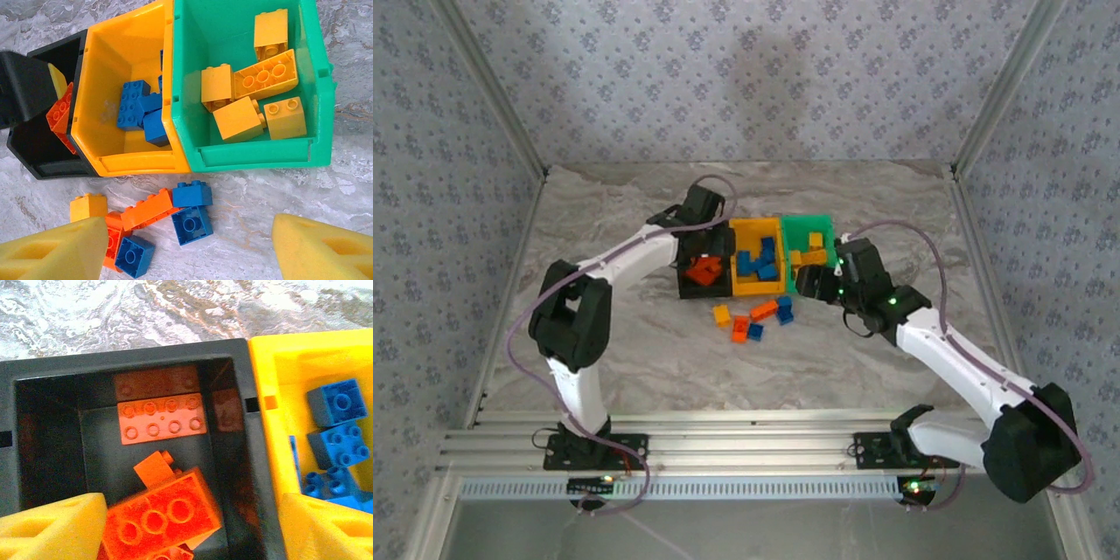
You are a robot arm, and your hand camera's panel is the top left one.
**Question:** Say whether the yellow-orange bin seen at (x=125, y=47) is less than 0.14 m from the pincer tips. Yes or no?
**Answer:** no

